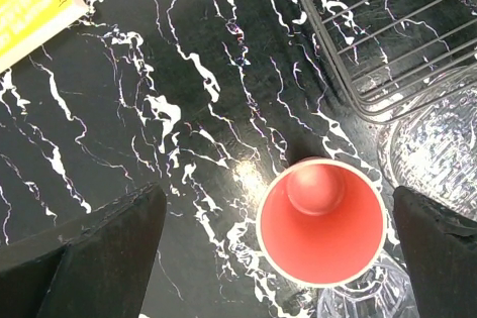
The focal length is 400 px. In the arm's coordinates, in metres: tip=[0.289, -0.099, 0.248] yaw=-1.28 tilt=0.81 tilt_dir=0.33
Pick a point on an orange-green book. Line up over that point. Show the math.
Orange-green book: at (19, 0)
Going straight down, the gripper lands at: (293, 147)
Gap right in the image ≈ -0.256 m
Gap up in the image ≈ 0.136 m
Image right, in the arm's axes = (cos(yaw), sin(yaw)) = (cos(-1.28), sin(-1.28)) = (0.287, -0.958)
Image up, in the arm's axes = (-sin(yaw), cos(yaw)) = (0.958, 0.287)
Move = gap right · image right + gap up · image up = -0.256 · (0.287, -0.958) + 0.136 · (0.958, 0.287) = (0.057, 0.284) m
New position = tip + move = (0.289, -0.099) + (0.057, 0.284) = (0.346, 0.185) m
Distance to move = √(0.057² + 0.284²) = 0.290 m
Lined up to begin with (within 0.02 m)? 0.290 ≥ 0.02, so no
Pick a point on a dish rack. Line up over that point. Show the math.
Dish rack: at (408, 3)
Going straight down, the gripper lands at: (293, 147)
Gap right in the image ≈ 0.108 m
Gap up in the image ≈ 0.139 m
Image right, in the arm's axes = (cos(yaw), sin(yaw)) = (cos(-1.28), sin(-1.28)) = (0.287, -0.958)
Image up, in the arm's axes = (-sin(yaw), cos(yaw)) = (0.958, 0.287)
Move = gap right · image right + gap up · image up = 0.108 · (0.287, -0.958) + 0.139 · (0.958, 0.287) = (0.164, -0.064) m
New position = tip + move = (0.289, -0.099) + (0.164, -0.064) = (0.453, -0.163) m
Distance to move = √(0.164² + (-0.064)²) = 0.176 m
Lined up to begin with (within 0.02 m)? 0.176 ≥ 0.02, so no
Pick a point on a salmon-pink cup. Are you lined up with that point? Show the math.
Salmon-pink cup: at (320, 213)
Going straight down, the gripper lands at: (293, 147)
Gap right in the image ≈ 0.028 m
Gap up in the image ≈ -0.064 m
Image right, in the arm's axes = (cos(yaw), sin(yaw)) = (cos(-1.28), sin(-1.28)) = (0.287, -0.958)
Image up, in the arm's axes = (-sin(yaw), cos(yaw)) = (0.958, 0.287)
Move = gap right · image right + gap up · image up = 0.028 · (0.287, -0.958) + (-0.064) · (0.958, 0.287) = (-0.053, -0.045) m
New position = tip + move = (0.289, -0.099) + (-0.053, -0.045) = (0.236, -0.144) m
Distance to move = √((-0.053)² + (-0.045)²) = 0.070 m
Lined up (within 0.02 m)? 0.070 ≥ 0.02, so no
